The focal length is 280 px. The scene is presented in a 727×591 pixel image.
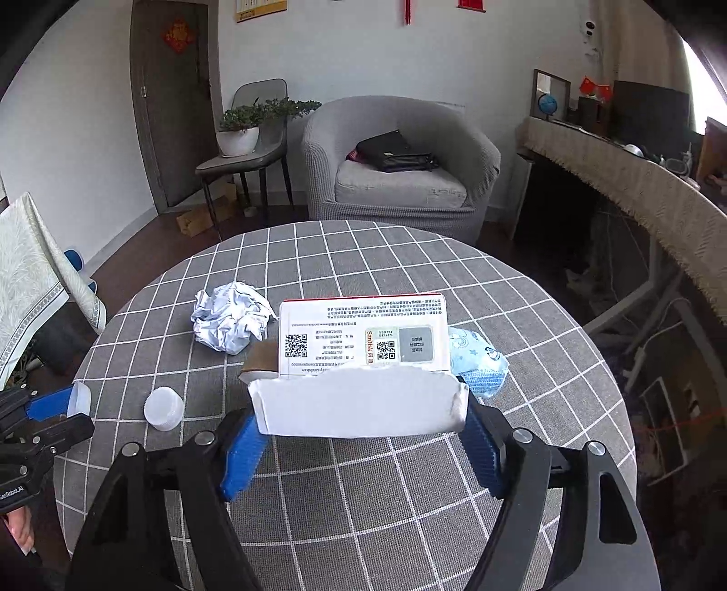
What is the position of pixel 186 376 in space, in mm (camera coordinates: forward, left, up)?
(172, 130, -52)

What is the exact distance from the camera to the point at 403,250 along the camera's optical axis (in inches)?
11.34

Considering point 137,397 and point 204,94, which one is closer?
point 137,397

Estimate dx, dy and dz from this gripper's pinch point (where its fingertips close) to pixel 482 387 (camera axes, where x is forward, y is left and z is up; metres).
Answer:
(0.007, -0.064, -0.007)

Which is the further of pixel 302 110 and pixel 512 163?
pixel 512 163

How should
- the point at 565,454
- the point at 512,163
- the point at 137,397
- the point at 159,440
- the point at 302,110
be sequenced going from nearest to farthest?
the point at 565,454 < the point at 159,440 < the point at 137,397 < the point at 302,110 < the point at 512,163

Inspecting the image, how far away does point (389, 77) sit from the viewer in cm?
106.5

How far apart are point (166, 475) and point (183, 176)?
270.7 cm

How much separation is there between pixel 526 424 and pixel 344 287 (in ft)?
0.60

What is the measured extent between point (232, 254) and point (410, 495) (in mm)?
286

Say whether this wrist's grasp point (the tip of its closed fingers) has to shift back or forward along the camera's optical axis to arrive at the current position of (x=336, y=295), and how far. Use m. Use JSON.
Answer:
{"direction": "forward", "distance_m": 0.107}

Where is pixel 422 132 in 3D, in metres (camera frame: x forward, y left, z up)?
(1.110, -0.282, 0.819)

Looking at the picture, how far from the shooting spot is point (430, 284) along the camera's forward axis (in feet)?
0.81

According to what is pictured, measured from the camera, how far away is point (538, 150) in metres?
1.00

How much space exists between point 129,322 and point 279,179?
1573 millimetres

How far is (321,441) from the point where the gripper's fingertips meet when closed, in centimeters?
5.0

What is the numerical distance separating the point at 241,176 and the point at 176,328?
158.6 cm

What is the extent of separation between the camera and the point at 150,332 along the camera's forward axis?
0.659 feet

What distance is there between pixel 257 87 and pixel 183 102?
121.8cm

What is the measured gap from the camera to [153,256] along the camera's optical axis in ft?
4.29

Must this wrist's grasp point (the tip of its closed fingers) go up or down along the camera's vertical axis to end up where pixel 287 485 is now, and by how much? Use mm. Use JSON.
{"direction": "down", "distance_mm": 60}

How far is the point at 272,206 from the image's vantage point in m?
1.64

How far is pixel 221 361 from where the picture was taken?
7.24 inches

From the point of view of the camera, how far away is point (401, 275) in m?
0.26

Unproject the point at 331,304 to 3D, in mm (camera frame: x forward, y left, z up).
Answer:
(123, 14, 1)

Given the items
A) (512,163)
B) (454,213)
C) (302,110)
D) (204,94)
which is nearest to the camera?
(454,213)

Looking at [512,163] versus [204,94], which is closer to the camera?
[512,163]
